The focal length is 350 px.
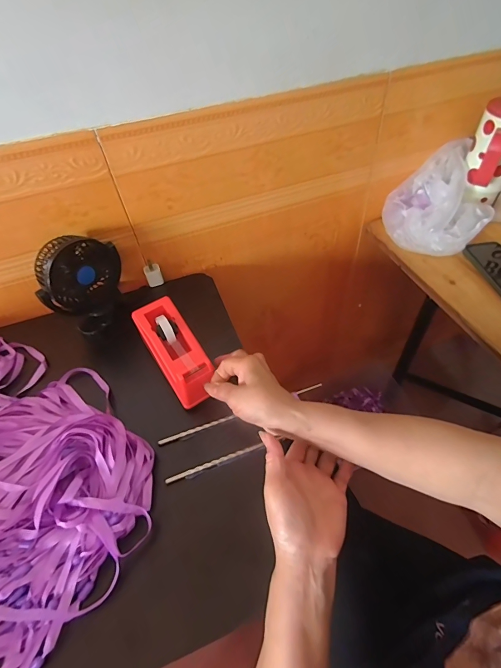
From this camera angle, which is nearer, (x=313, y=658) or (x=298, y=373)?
(x=313, y=658)

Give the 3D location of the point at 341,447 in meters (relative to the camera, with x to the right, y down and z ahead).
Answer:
(0.098, 0.120, 0.378)

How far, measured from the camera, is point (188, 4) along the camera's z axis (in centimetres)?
41.8

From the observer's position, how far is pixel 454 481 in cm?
34.5

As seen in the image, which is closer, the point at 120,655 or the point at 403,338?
the point at 120,655

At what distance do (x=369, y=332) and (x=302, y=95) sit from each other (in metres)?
0.75

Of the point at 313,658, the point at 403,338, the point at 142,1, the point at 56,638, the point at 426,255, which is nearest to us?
the point at 313,658

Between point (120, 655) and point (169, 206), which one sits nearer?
point (120, 655)

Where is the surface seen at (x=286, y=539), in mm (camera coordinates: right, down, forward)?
(34, 190, 334)

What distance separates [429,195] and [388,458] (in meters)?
0.54

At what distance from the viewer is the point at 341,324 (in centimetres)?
103.9

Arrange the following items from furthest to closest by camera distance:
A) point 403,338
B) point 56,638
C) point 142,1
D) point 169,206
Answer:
point 403,338
point 169,206
point 142,1
point 56,638

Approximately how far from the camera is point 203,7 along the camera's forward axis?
1.386ft

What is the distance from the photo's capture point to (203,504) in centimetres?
41.3

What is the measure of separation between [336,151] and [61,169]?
43.7cm

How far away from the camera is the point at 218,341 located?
0.72 meters

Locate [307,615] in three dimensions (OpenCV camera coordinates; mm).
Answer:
(51, 244, 315)

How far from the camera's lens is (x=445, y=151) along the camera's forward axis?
682mm

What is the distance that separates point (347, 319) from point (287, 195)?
49.6 centimetres

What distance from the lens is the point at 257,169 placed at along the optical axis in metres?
0.58

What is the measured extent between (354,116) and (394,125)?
10.1 cm

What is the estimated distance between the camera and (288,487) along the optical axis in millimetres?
353

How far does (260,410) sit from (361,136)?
524mm
